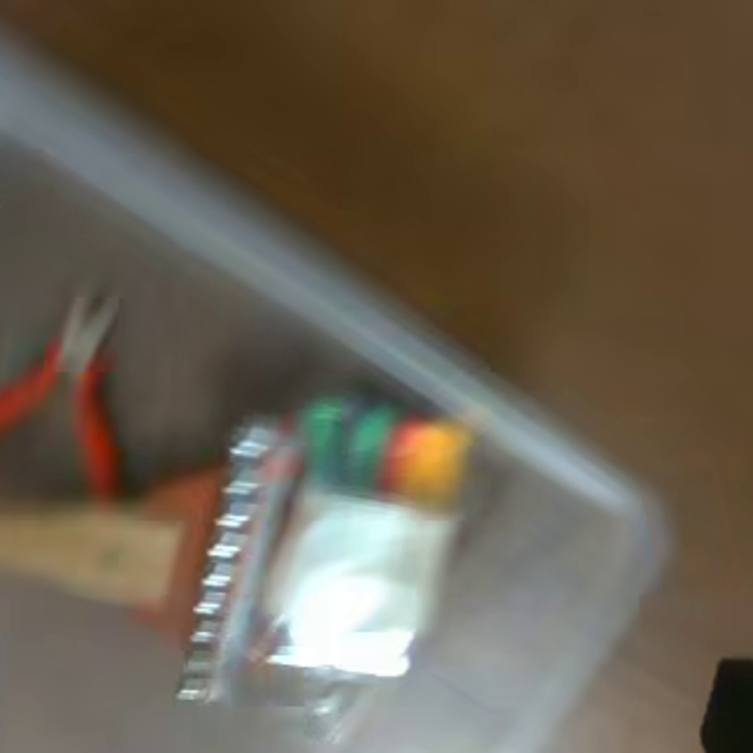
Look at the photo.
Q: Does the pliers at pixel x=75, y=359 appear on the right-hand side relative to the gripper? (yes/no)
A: no
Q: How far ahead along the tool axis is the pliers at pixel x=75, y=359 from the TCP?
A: Roughly 0.232 metres ahead of the tips.
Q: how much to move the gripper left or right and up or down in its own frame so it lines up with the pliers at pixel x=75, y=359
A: Go 0.113 metres to the left and 0.041 metres down.
